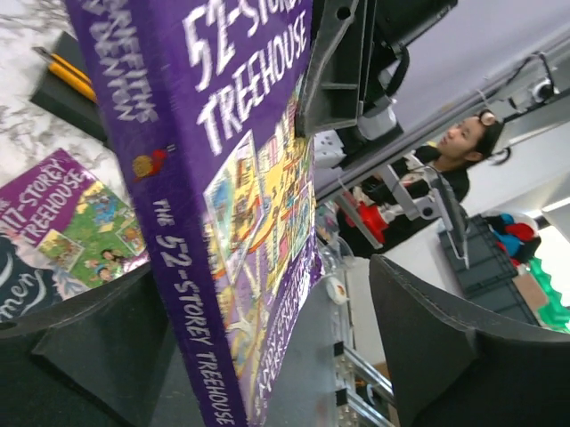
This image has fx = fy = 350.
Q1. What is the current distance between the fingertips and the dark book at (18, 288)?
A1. 28.0 centimeters

